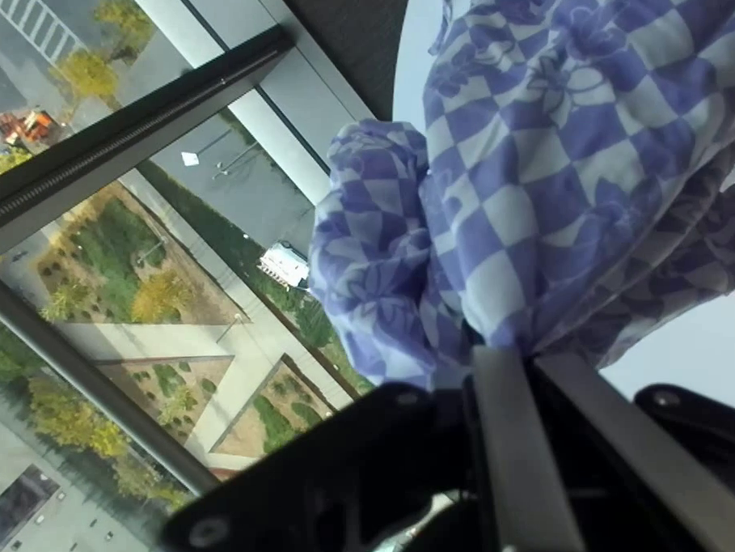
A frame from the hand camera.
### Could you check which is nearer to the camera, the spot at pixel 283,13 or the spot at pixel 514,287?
spot at pixel 514,287

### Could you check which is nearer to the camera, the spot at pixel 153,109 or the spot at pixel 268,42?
spot at pixel 153,109

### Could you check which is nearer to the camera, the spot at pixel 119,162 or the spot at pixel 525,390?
spot at pixel 525,390

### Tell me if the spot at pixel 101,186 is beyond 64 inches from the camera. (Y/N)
N.

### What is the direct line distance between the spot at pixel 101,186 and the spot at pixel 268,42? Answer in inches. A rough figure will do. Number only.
22

